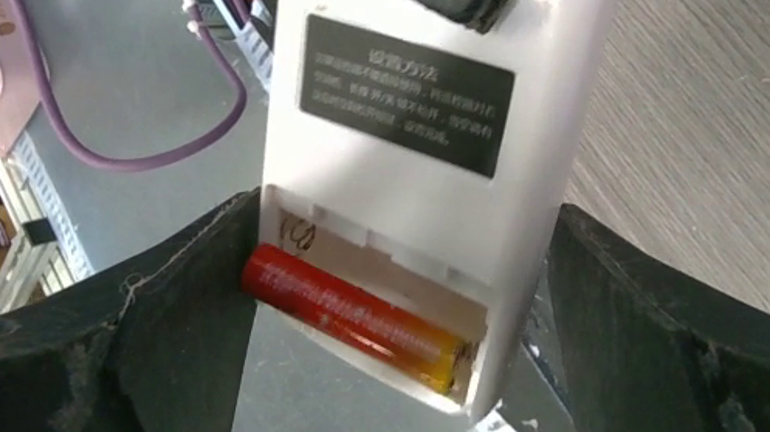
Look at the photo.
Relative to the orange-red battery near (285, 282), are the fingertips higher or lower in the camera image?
higher
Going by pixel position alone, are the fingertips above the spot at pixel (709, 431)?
yes
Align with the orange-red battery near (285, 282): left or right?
left
